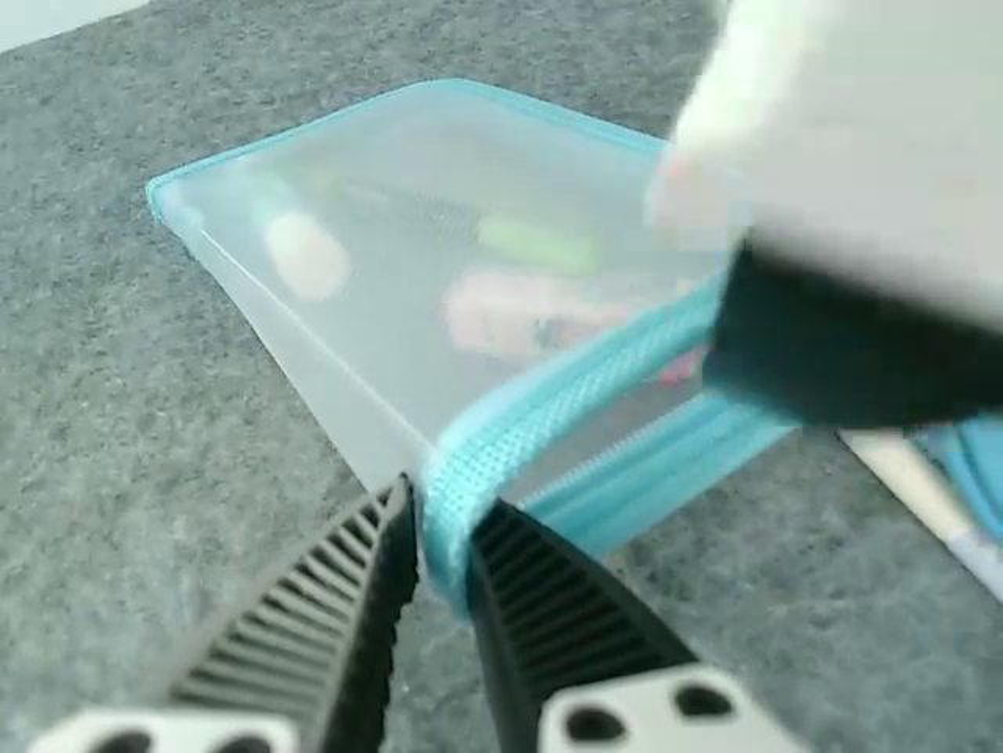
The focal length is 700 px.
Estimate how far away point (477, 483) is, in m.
0.112
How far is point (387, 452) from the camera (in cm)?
18.9
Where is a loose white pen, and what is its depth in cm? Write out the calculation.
Location: (900, 469)
Edge pixels: (919, 520), (952, 486)
Span in the image = √((952 - 919)² + (520 - 486)²) = 47 px
Physical span ≈ 1.3 cm
Distance = focal length · physical span / span in the image = 700 · 1.3 / 47 = 19.4 cm
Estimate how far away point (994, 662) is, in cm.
15.8
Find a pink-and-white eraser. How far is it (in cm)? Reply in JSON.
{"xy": [516, 312], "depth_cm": 20.5}
